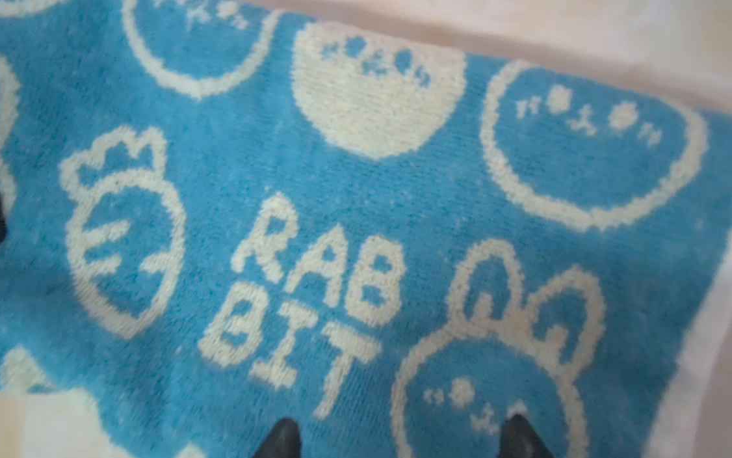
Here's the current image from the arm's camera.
Prompt: i need the depth for pixel x=312, y=73
Response: 12.0 cm

Prompt: Given 5 cm, is pixel x=615, y=272 nearer the camera than that?
Response: no

Prompt: Need to know if pixel x=184, y=324 is further from the camera than pixel x=602, y=278.
Response: yes

Prompt: Looking at this photo, what's the depth of pixel x=411, y=417?
Response: 11.5 cm

